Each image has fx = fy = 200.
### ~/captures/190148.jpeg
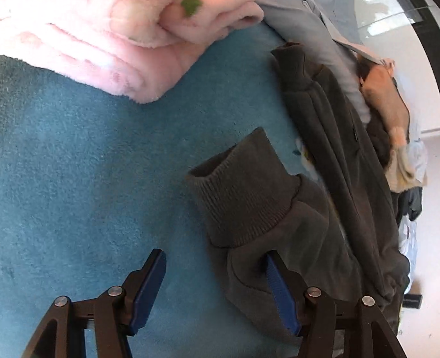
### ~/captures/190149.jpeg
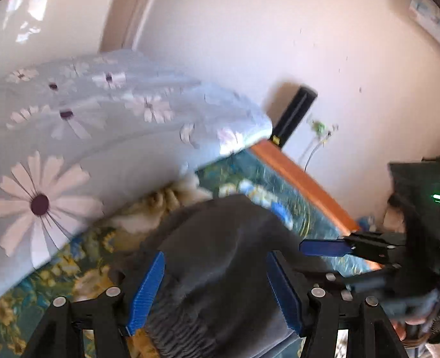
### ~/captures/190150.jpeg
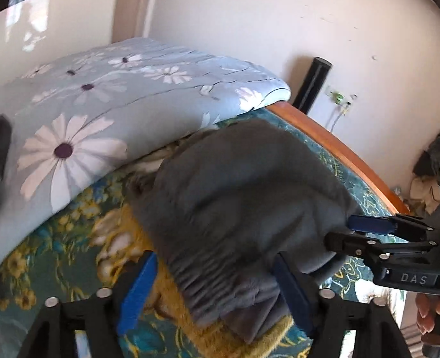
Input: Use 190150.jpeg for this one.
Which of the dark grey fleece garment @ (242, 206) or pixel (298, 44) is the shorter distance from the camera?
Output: the dark grey fleece garment @ (242, 206)
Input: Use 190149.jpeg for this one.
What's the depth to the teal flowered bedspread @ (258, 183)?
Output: 51.6 cm
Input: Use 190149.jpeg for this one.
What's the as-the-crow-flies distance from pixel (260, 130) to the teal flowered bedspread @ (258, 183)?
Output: 18.6 cm
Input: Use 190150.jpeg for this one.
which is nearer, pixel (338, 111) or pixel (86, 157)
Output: pixel (86, 157)
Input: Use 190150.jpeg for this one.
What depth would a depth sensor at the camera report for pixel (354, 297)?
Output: 22.9 cm
